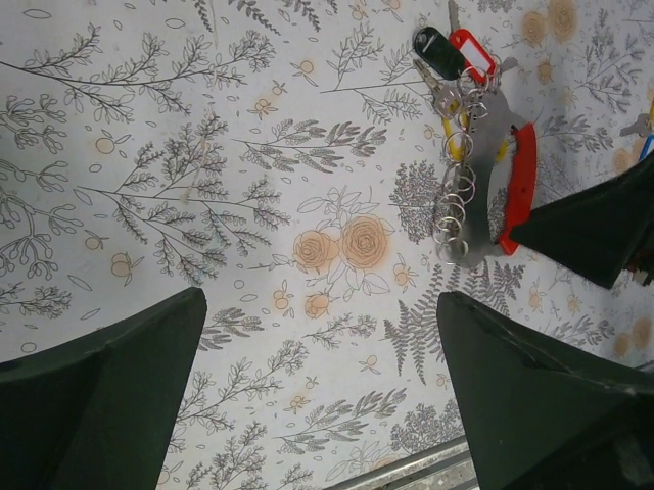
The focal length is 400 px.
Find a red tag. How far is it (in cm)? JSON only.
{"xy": [482, 63], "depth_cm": 32.5}
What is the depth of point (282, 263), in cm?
26.7
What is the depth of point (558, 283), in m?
0.389
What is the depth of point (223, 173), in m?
0.247
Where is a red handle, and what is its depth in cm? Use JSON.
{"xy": [521, 188], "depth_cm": 34.9}
